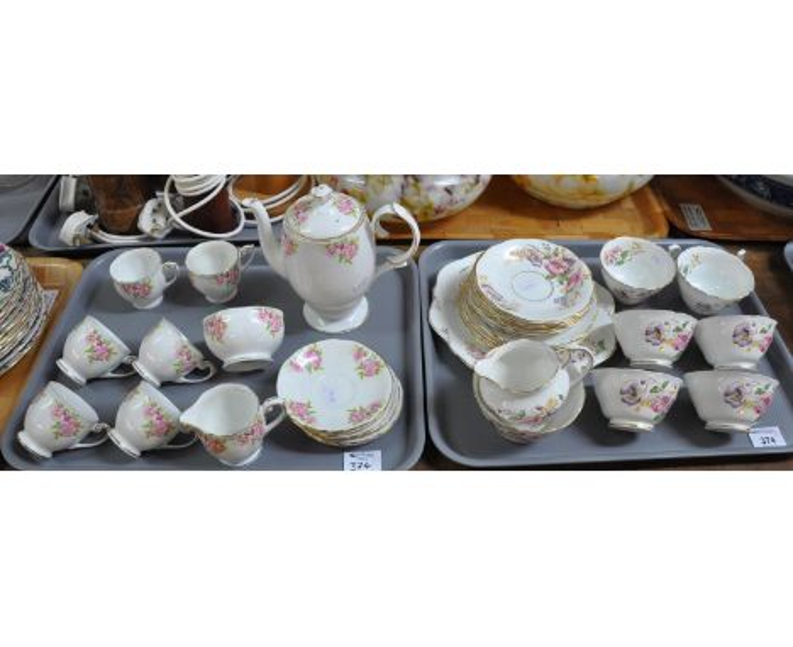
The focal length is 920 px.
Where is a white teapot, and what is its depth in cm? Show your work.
Pixel: (331, 254)
Edge pixels: (255, 200), (368, 312)
Size in pixels = sqrt((368 - 255)**2 + (312 - 200)**2) = 159 px
Physical size ~ 19.2 cm
Depth = focal length * physical size / size in pixels = 920 * 19.2 / 159 = 111.1 cm
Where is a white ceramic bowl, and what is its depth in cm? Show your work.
Pixel: (580, 188)
Edge pixels: (522, 188), (651, 178)
Size in pixels = sqrt((651 - 522)**2 + (188 - 178)**2) = 129 px
Physical size ~ 19.1 cm
Depth = focal length * physical size / size in pixels = 920 * 19.1 / 129 = 136.2 cm
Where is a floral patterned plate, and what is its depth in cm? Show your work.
Pixel: (473, 353)
Edge pixels: (431, 307), (614, 334)
Size in pixels = sqrt((614 - 431)**2 + (334 - 307)**2) = 185 px
Physical size ~ 24.0 cm
Depth = focal length * physical size / size in pixels = 920 * 24.0 / 185 = 119.4 cm
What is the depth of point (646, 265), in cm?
126.0
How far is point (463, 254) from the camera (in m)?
1.319
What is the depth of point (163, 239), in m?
1.344
